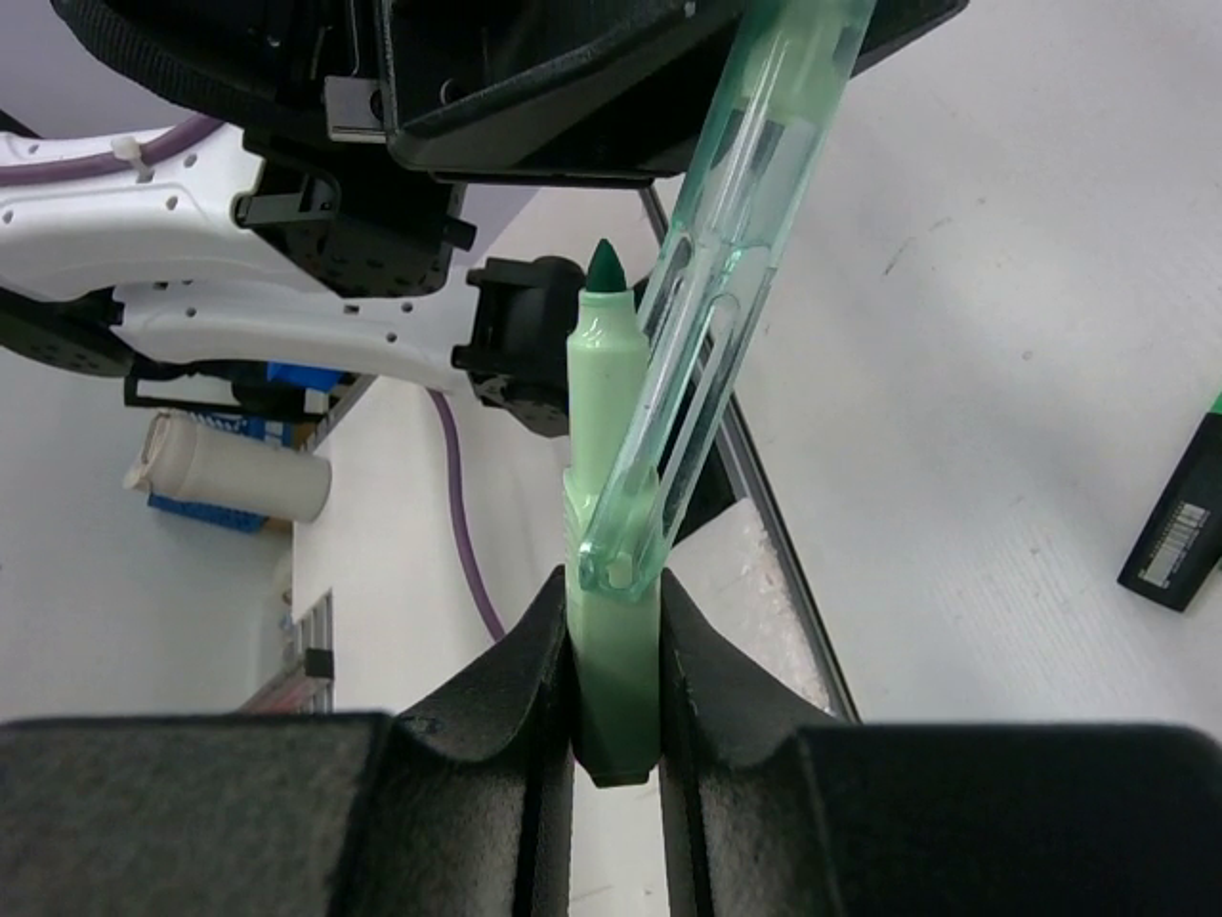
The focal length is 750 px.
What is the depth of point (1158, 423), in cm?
30.1
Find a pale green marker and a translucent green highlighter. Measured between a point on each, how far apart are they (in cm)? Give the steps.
Pale green marker: at (613, 631), depth ≈ 10.7 cm
Translucent green highlighter: at (791, 62), depth ≈ 8.6 cm
Offset in the image plane ≈ 7.3 cm
Depth offset = 10.7 - 8.6 = 2.1 cm
Total distance = √(offset in the image plane² + depth offset²) = √(7.3² + 2.1²) = 7.6 cm
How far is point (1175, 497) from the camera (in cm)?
28.0
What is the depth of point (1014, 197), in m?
0.370
